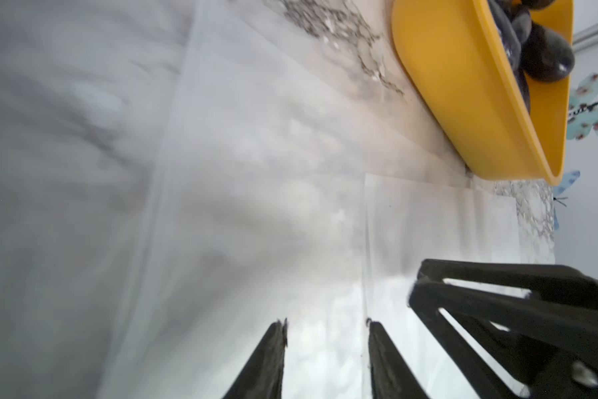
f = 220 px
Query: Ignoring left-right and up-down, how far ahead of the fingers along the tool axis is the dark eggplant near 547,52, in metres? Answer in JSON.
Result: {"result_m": 0.259}
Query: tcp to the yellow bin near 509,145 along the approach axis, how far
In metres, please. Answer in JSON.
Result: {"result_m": 0.142}
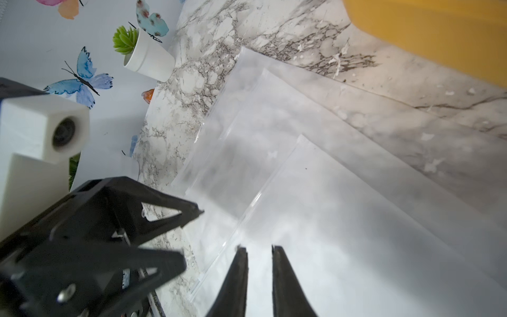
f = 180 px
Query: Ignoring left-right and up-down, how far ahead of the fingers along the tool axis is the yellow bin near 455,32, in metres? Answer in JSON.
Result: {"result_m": 0.048}
